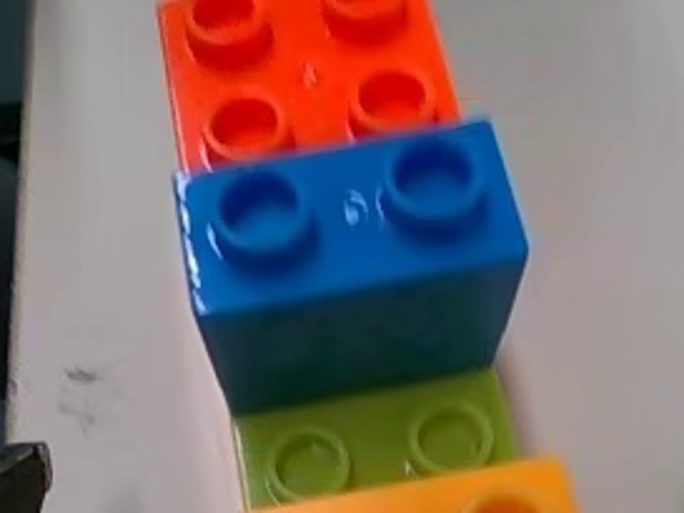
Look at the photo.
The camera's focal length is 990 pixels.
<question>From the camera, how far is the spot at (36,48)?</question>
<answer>It's about 16.7 centimetres away.</answer>
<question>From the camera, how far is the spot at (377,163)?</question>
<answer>It's about 9.8 centimetres away.</answer>
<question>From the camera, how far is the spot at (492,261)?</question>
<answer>It's about 9.3 centimetres away.</answer>
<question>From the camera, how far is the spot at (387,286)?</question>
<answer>It's about 9.3 centimetres away.</answer>
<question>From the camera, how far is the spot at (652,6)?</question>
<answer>It's about 16.7 centimetres away.</answer>
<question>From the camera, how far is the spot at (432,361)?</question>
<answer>It's about 10.6 centimetres away.</answer>
